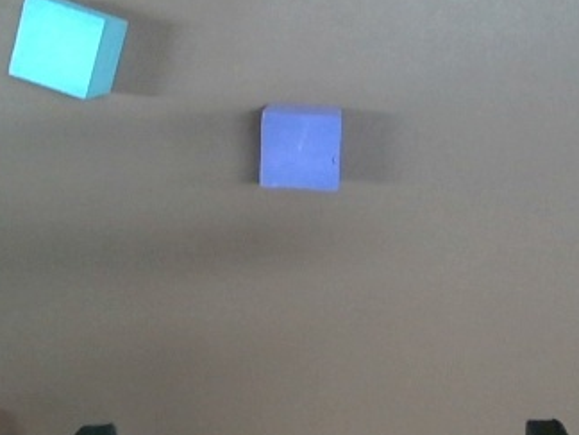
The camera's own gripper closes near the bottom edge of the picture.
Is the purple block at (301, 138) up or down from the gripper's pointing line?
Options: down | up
up
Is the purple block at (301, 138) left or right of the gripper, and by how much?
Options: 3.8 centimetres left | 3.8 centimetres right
3.8 centimetres left
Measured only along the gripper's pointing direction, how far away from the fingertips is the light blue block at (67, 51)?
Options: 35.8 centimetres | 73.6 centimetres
35.8 centimetres
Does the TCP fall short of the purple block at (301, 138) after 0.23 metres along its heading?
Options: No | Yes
Yes
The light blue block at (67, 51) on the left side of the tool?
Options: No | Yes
Yes
